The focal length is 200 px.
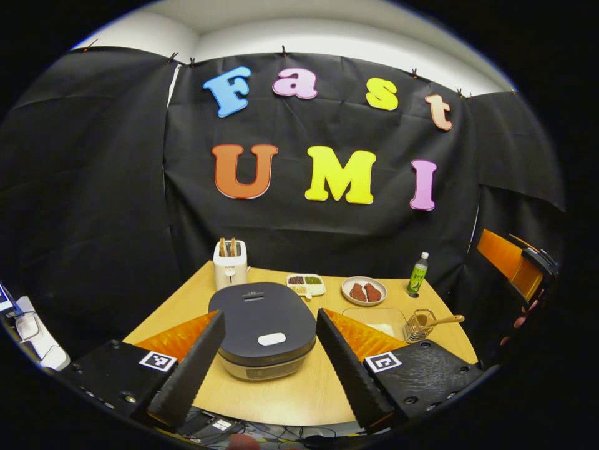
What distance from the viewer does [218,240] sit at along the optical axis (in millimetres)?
963

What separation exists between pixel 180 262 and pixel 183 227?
0.842 ft

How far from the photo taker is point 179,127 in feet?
2.535

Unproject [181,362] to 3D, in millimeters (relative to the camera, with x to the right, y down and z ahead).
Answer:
(-53, 75, 60)

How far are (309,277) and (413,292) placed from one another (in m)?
0.445

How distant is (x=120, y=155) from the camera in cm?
53.4

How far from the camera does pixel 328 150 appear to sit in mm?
854

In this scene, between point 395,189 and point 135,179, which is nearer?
point 135,179

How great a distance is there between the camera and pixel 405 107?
753 millimetres

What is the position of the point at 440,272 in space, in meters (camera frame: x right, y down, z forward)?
(0.762, 0.275, 0.841)

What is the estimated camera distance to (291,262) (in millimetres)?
972

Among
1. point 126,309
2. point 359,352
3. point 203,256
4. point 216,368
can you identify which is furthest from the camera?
point 203,256

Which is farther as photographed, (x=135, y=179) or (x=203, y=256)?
(x=203, y=256)

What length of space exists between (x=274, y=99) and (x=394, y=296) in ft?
3.655

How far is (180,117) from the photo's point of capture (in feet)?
2.486

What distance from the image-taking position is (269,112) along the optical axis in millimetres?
801

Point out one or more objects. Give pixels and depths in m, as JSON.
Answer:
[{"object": "divided snack dish", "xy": [306, 284], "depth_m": 0.735}, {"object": "plate", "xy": [364, 291], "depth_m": 0.698}, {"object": "green bottle", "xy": [417, 274], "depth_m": 0.658}, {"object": "white toaster", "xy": [230, 265], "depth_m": 0.595}]

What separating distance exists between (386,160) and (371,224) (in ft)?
1.176
